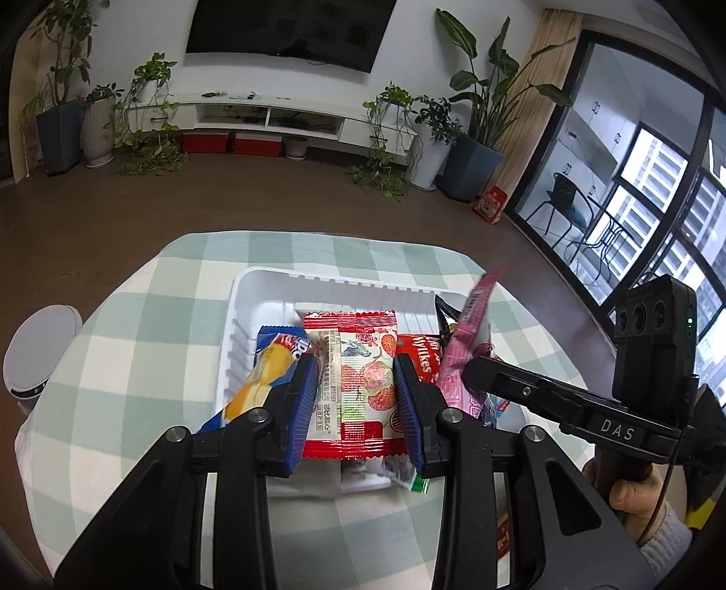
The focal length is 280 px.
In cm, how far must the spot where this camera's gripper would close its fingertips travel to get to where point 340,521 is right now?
15.1

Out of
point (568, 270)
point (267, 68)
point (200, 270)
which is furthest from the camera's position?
point (568, 270)

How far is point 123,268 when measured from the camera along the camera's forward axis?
88.2cm

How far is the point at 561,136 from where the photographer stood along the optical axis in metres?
2.025

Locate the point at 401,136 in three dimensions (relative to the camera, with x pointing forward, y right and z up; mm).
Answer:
(1926, 366, 1213)

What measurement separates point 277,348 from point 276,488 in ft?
0.370

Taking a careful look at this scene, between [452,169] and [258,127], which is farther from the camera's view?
[452,169]

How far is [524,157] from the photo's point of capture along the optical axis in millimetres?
2081

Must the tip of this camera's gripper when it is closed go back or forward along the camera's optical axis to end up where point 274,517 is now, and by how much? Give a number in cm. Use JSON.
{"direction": "forward", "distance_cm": 2.4}

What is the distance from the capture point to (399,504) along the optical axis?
18.5 centimetres

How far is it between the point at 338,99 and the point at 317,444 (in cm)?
229.6

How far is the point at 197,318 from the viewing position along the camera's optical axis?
26.0 cm

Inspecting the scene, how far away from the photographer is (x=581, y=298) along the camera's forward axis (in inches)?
79.83

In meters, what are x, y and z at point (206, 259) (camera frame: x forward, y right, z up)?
(0.318, -0.188, 0.040)

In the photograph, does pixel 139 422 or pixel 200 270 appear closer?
pixel 139 422

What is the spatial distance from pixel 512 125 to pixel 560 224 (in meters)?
1.191

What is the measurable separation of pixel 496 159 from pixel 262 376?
2.634 metres

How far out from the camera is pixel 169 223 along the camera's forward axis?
1.159m

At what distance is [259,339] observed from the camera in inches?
10.31

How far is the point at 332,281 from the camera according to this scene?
31.6cm

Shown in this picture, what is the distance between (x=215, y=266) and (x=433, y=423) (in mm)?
320

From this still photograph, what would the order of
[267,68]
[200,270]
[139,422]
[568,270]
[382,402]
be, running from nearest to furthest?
[382,402], [139,422], [200,270], [267,68], [568,270]

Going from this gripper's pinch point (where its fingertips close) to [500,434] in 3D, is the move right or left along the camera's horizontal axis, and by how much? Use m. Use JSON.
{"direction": "right", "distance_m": 0.046}

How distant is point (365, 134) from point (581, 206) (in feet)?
7.639

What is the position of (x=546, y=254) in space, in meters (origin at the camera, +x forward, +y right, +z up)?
(2.362, 1.971, 0.383)

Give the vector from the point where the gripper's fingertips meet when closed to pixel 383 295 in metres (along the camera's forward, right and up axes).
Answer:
(0.205, 0.034, 0.031)

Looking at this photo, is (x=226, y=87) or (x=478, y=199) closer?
(x=226, y=87)
